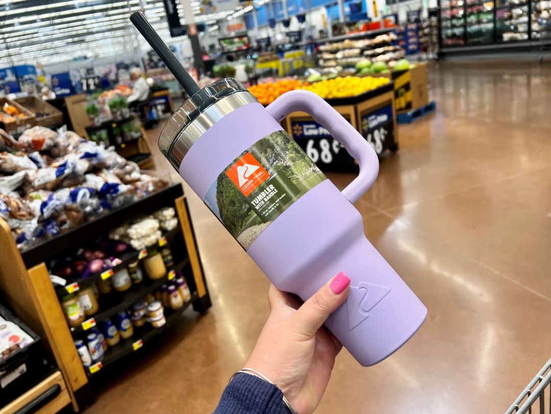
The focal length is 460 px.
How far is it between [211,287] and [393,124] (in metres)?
3.32

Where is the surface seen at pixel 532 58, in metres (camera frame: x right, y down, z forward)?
(6.79, -3.91, 11.92)

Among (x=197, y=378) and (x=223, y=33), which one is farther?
(x=223, y=33)

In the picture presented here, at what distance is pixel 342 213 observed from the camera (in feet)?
2.41

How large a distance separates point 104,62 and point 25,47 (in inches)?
259

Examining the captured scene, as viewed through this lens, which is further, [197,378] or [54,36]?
[54,36]

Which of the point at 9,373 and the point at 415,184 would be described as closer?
the point at 9,373

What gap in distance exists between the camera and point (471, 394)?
193cm

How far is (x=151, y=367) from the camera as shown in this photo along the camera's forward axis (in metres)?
2.44

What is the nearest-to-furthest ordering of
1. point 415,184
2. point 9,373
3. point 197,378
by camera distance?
point 9,373
point 197,378
point 415,184

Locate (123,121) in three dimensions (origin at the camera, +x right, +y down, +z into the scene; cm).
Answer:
(-235, -133, 709)

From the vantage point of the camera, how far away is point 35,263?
6.46 feet

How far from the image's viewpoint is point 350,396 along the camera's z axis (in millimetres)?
2027

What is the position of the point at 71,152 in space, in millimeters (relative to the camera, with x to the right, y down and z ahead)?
(-1228, -331, 2770)

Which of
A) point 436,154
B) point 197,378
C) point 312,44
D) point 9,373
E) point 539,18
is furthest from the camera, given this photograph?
point 312,44

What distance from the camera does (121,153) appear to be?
24.2ft

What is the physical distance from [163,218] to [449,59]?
15.7 meters

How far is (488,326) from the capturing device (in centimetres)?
230

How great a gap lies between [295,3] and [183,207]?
23877 millimetres

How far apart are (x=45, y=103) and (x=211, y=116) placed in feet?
20.8

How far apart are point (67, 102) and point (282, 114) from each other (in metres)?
7.33

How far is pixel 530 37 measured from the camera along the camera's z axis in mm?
12593

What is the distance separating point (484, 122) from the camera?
6.17m
